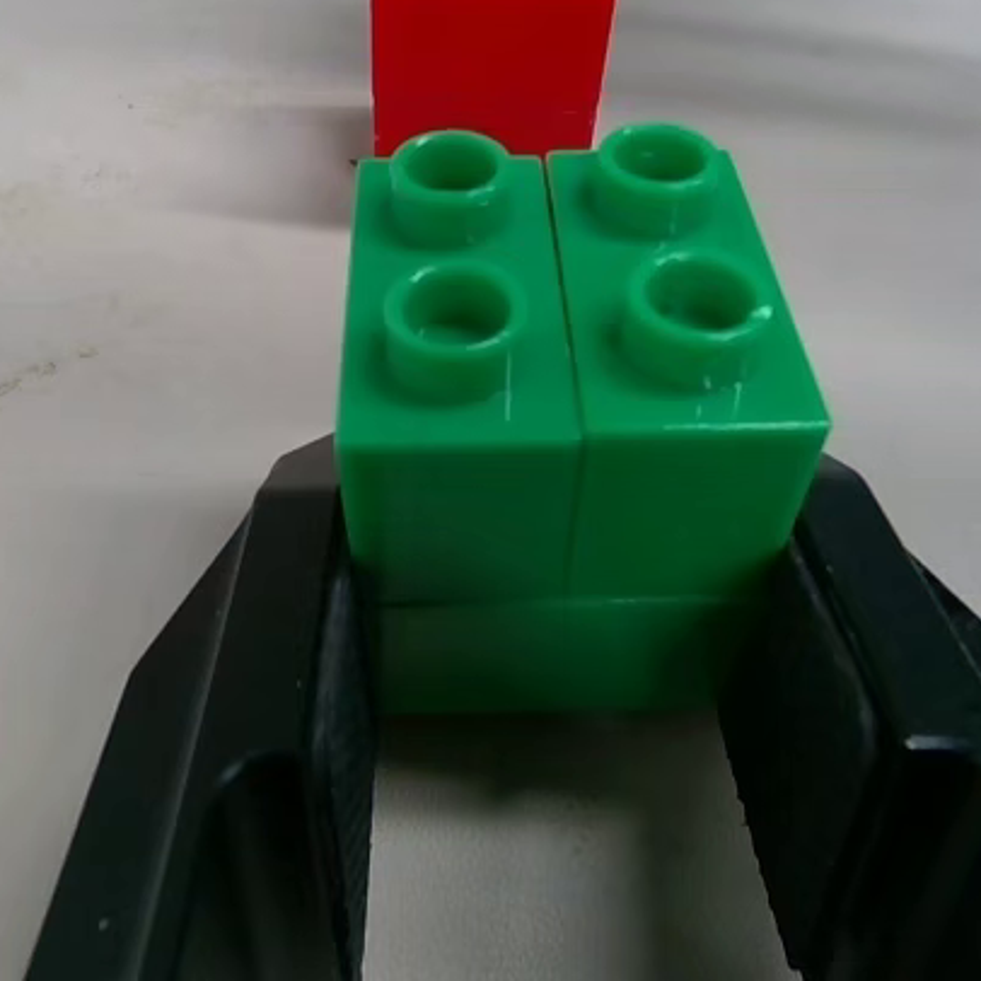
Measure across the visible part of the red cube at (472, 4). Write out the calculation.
Real size ~ 3.1 cm
Edges: (370, 4), (614, 4)
Apparent size = 614 - 370 = 244 px
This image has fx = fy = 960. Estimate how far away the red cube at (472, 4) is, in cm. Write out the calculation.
Distance = focal length * real size / apparent size = 960 * 3.1 / 244 = 12.2 cm
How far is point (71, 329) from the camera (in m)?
0.125
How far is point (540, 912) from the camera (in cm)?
7.6
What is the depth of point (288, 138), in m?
0.160
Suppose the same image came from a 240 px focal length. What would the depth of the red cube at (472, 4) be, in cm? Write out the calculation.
Distance = focal length * real size / apparent size = 240 * 3.1 / 244 = 3.0 cm
